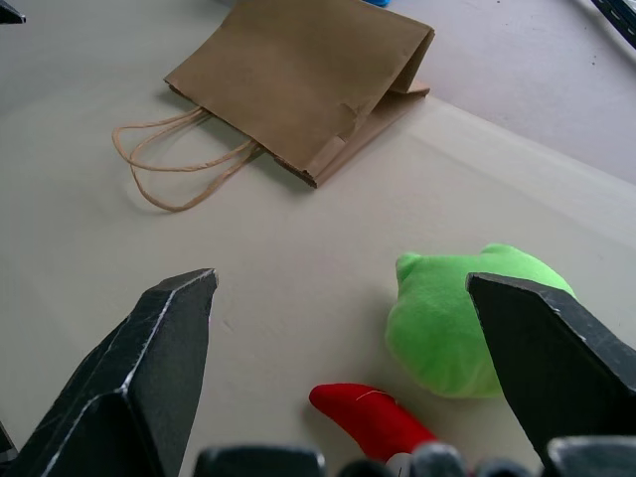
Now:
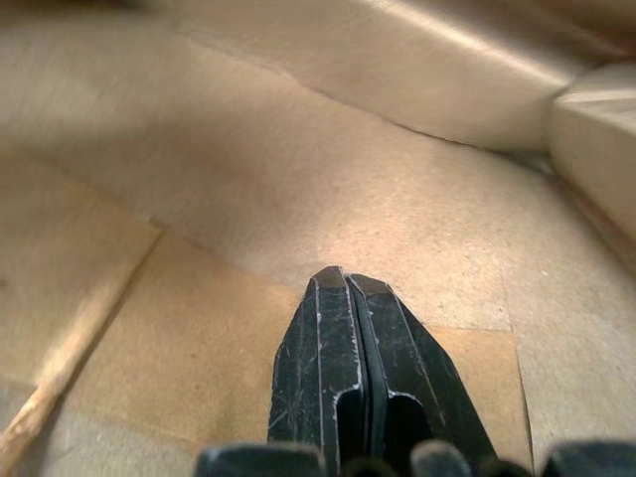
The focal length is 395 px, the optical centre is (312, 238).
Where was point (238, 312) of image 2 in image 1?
[201, 205]
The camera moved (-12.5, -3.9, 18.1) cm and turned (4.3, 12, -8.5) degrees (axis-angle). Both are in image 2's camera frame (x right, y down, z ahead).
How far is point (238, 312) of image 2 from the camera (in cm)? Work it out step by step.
Same point in image 1: (201, 205)
Lens distortion: small
With the camera's turn undone = (201, 205) rotated by (-4.3, -12, 8.5) degrees = (110, 209)
Parallax in x = 110 − 238 = -128 px
Pixels from centre = 110 − 312 = -202 px
Depth = (focal length × move right − pixels from centre × move ahead) / parallax = (395 × (-12.5) − (-202) × 18.1) / (-128) = (-4937.5 − (-3656.2)) / (-128) = -1281.3 / (-128) = 10.0 cm
